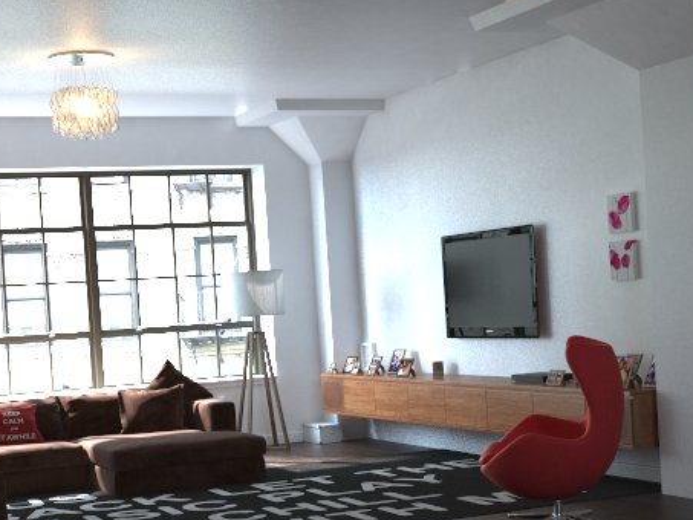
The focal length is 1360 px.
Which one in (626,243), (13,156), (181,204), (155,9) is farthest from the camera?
(181,204)

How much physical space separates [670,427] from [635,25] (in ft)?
7.73

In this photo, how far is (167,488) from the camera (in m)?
9.45

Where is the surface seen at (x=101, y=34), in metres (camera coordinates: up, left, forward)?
(1.37, 1.50, 8.34)

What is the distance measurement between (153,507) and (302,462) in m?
2.21

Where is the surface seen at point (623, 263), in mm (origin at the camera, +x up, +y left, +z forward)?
(-28, -1795, 8851)

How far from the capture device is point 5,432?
1013 centimetres

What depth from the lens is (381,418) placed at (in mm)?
11131

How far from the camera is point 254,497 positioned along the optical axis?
8.92 meters

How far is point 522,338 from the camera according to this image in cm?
1002

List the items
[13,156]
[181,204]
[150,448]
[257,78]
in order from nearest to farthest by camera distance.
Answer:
[150,448]
[257,78]
[13,156]
[181,204]

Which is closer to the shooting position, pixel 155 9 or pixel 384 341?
pixel 155 9

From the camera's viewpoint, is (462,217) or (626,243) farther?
(462,217)

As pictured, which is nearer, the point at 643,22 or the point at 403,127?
the point at 643,22

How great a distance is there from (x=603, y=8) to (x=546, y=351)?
2765 mm

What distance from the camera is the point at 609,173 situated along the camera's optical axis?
8998 mm

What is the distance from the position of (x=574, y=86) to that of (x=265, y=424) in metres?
4.62

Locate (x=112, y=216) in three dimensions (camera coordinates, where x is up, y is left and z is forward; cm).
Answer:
(39, 210, 1220)

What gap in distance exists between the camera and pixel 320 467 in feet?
34.0

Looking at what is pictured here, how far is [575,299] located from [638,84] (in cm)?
156

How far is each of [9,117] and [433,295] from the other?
12.7 feet

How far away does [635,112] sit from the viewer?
874cm

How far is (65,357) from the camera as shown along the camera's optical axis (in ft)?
39.2
